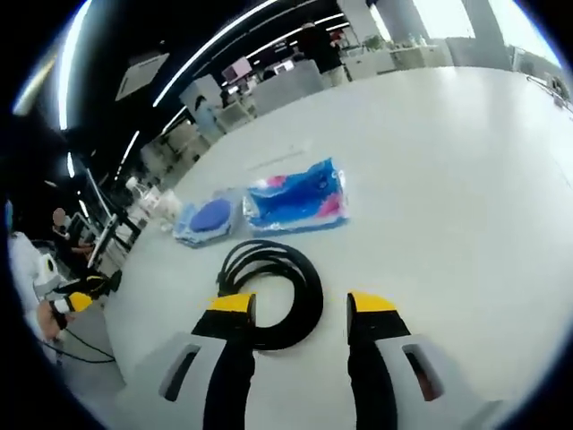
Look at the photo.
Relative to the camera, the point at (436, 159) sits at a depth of 7.4 in.
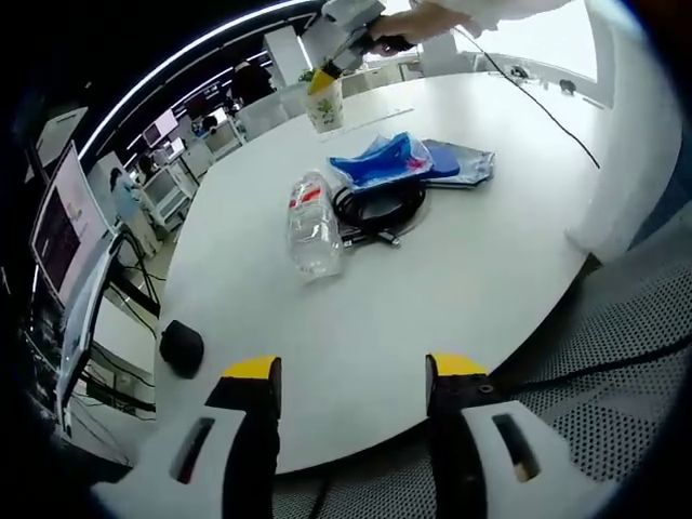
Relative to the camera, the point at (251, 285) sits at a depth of 10.4 in.
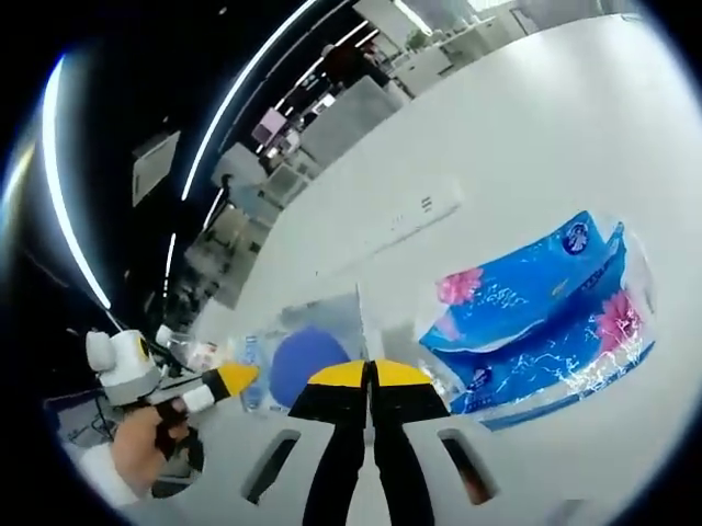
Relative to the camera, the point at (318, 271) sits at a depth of 14.1 in.
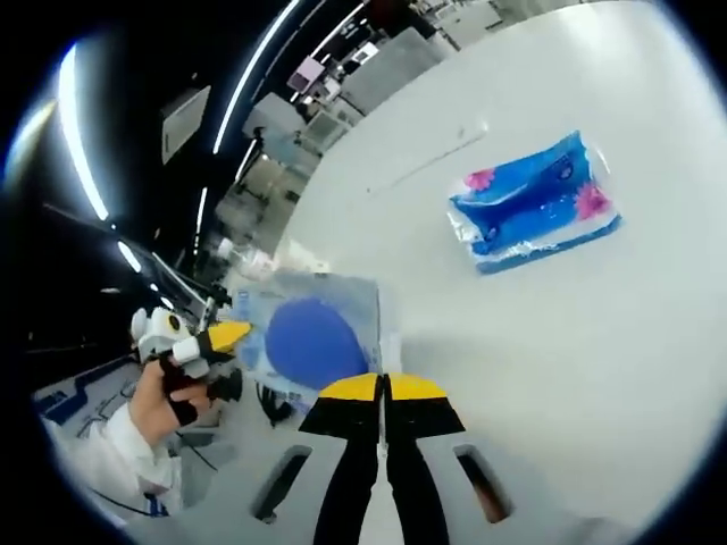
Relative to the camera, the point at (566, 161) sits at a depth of 4.9 in.
